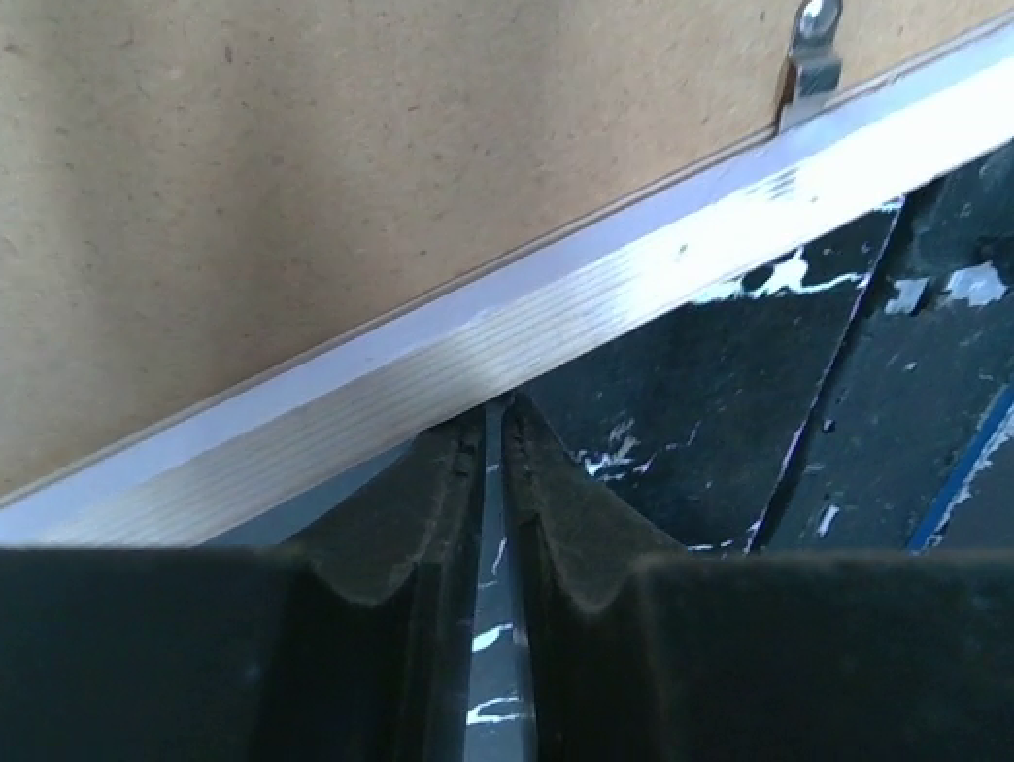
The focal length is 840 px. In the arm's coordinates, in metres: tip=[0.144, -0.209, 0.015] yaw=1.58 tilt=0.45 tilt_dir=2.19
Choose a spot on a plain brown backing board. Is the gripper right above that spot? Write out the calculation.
Plain brown backing board: pixel (154, 90)
Going straight down, the gripper lands at: (487, 403)
Gap right in the image ≈ -0.042 m
Gap up in the image ≈ 0.065 m
Image right, in the arm's axes = (cos(yaw), sin(yaw)) = (cos(1.58), sin(1.58)) = (-0.009, 1.000)
Image up, in the arm's axes = (-sin(yaw), cos(yaw)) = (-1.000, -0.009)
Move = gap right × image right + gap up × image up = -0.042 × (-0.009, 1.000) + 0.065 × (-1.000, -0.009) = (-0.065, -0.043) m
Target = tip + move = (0.144, -0.209) + (-0.065, -0.043) = (0.079, -0.252) m
Distance to move = √((-0.065)² + (-0.043)²) = 0.078 m
Lined up (within 0.02 m)? 0.078 ≥ 0.02, so no
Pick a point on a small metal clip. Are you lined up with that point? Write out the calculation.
Small metal clip: pixel (811, 57)
Going straight down, the gripper lands at: (487, 403)
Gap right in the image ≈ 0.052 m
Gap up in the image ≈ 0.058 m
Image right, in the arm's axes = (cos(yaw), sin(yaw)) = (cos(1.58), sin(1.58)) = (-0.009, 1.000)
Image up, in the arm's axes = (-sin(yaw), cos(yaw)) = (-1.000, -0.009)
Move = gap right × image right + gap up × image up = 0.052 × (-0.009, 1.000) + 0.058 × (-1.000, -0.009) = (-0.058, 0.051) m
Target = tip + move = (0.144, -0.209) + (-0.058, 0.051) = (0.086, -0.158) m
Distance to move = √((-0.058)² + 0.051²) = 0.077 m
Lined up (within 0.02 m)? 0.077 ≥ 0.02, so no
